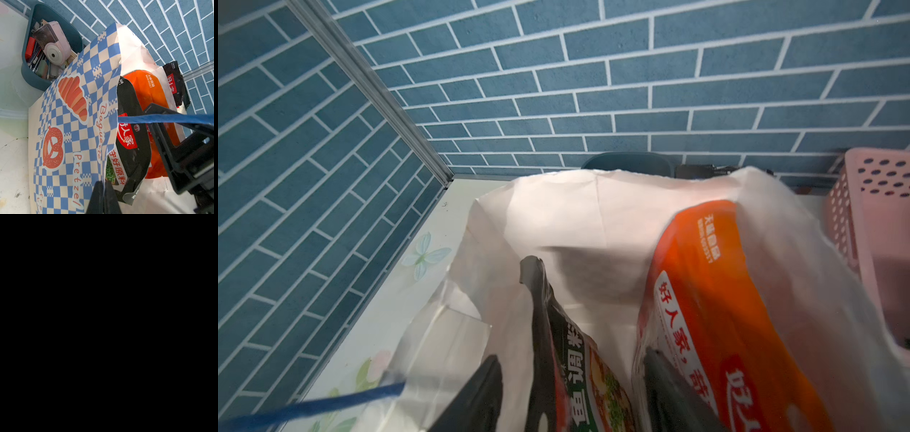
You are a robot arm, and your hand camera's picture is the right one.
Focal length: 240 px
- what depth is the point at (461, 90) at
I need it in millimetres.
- The point at (461, 90) sits about 474 millimetres away.
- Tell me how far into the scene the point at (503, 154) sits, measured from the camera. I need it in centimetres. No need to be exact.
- About 58 centimetres from the camera.
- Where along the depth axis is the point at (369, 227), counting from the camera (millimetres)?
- 542 millimetres, roughly.
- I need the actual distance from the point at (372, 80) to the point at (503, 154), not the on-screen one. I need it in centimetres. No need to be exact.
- Somewhere around 29 centimetres.
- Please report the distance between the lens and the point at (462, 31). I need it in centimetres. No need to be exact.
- Estimated at 38 centimetres.
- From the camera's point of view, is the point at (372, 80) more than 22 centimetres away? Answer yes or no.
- Yes.
